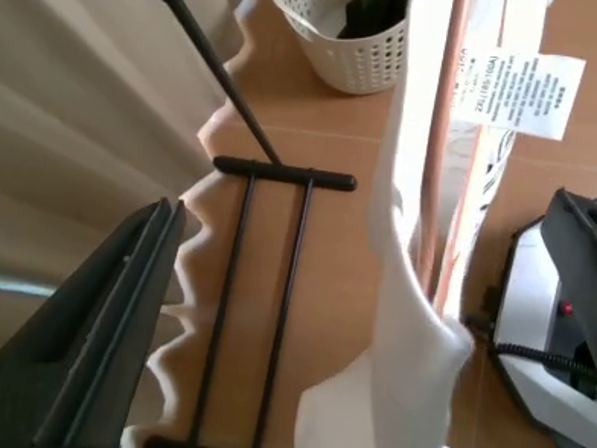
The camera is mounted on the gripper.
Of the surface at (349, 116) and the surface at (19, 101), the camera is farther from the surface at (349, 116).
The vector from the surface at (360, 200) to the surface at (198, 346) has a length of 2 feet.
The depth offset of the surface at (207, 128) relative to the surface at (588, 377) is 2 feet.
The camera is separated from the surface at (360, 200) by 4 feet.
From the viewpoint of this photo, the surface at (188, 67) is 4 feet away.
The picture puts the surface at (198, 346) at a depth of 4 feet.
